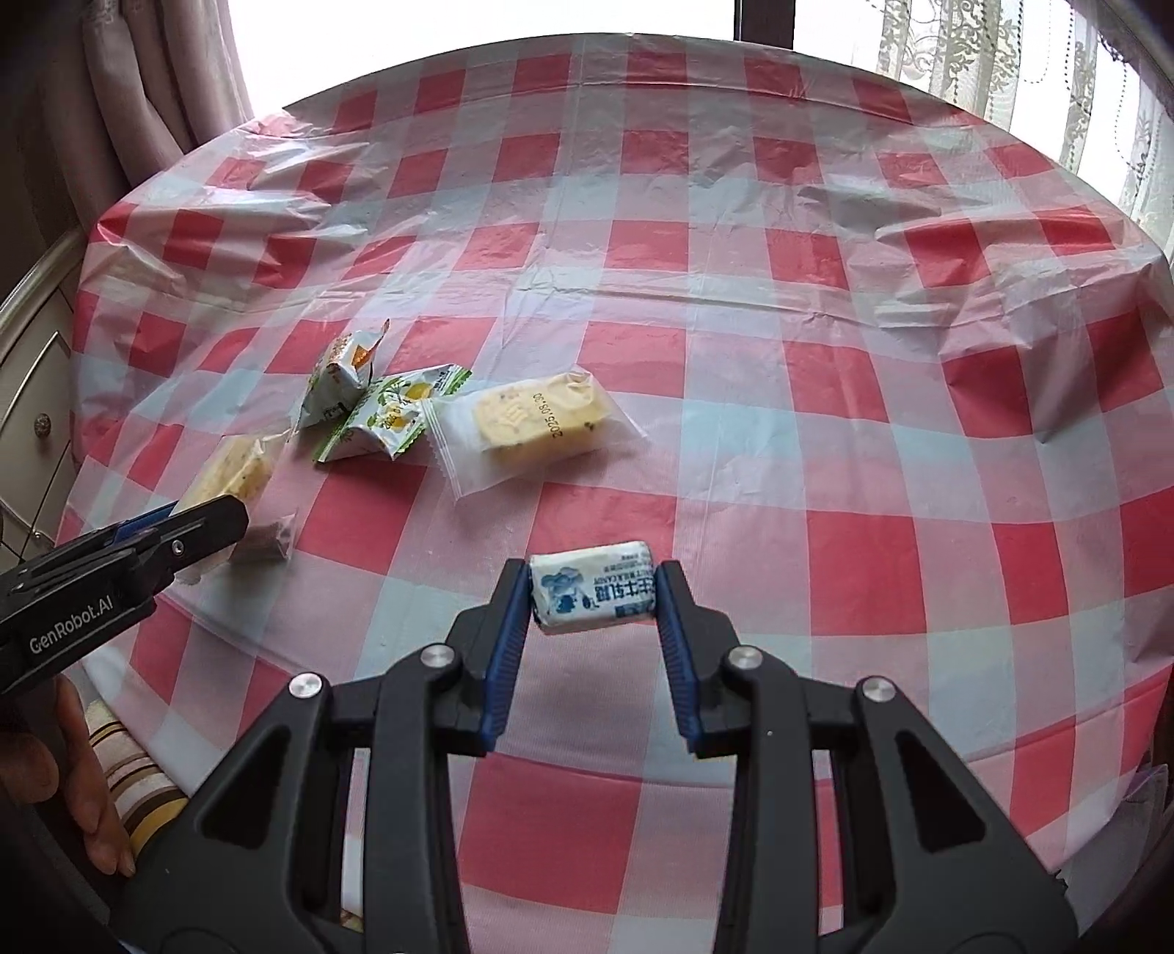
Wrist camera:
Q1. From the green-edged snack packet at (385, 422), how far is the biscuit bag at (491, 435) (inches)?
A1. 2.1 inches

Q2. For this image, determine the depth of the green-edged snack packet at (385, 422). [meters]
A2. 0.185 meters

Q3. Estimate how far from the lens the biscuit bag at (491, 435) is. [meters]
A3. 0.175 meters

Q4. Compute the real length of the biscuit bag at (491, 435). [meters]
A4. 0.075 meters

